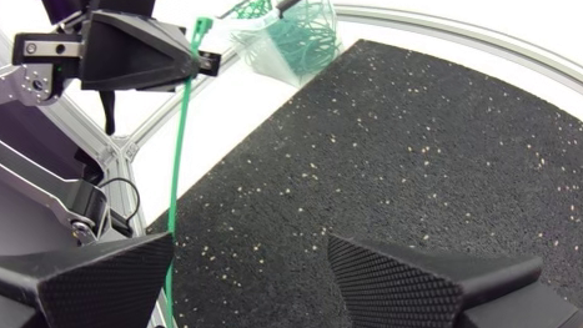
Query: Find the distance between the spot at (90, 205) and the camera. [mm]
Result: 340 mm
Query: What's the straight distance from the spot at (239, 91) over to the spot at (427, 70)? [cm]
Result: 42.8 cm
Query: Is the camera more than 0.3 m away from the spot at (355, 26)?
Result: Yes
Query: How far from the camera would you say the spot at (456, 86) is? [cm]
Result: 37.5 cm
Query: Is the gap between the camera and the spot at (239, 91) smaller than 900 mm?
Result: Yes
